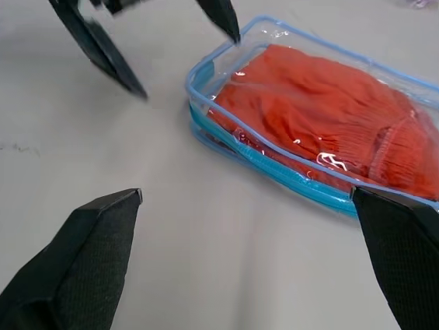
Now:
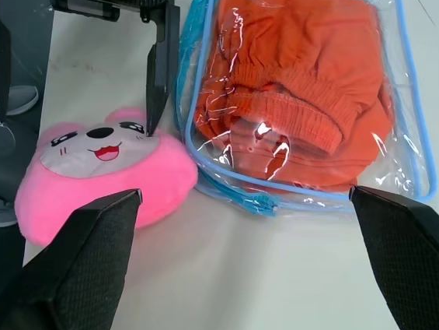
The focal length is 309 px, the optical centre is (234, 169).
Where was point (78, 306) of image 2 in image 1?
on the gripper
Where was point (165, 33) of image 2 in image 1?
moved
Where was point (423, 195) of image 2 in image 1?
hidden
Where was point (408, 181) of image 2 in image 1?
hidden
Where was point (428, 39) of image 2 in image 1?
hidden
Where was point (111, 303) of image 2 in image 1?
on the gripper
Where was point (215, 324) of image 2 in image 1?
out of view
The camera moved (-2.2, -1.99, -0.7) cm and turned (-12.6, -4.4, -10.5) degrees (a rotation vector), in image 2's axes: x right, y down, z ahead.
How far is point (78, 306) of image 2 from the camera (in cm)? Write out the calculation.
In image 1: it moves with the camera, so can't triangulate
Depth by eye: about 6.0 cm
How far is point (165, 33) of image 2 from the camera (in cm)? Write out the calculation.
In image 1: it moved, so can't triangulate
Depth by eye: about 18.6 cm
